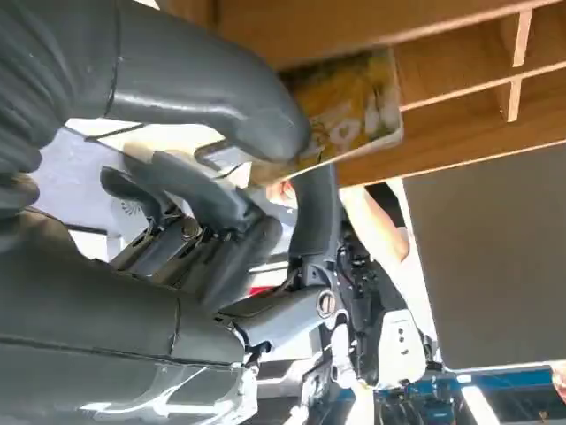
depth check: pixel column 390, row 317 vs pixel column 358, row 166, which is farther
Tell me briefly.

The farther one is pixel column 390, row 317.

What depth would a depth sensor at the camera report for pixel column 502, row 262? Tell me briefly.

Approximately 24.2 cm.

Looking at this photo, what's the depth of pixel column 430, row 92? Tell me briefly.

Maybe 12.8 cm.

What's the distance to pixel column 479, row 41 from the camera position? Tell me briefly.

Roughly 12.9 cm from the viewpoint.

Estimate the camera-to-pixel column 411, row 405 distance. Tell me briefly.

It's about 197.1 cm away.

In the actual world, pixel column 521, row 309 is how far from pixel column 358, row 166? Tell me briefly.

Around 15.3 cm.

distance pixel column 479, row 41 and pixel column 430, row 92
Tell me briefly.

It's about 2.6 cm.

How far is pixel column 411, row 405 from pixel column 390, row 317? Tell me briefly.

Around 48.5 cm.

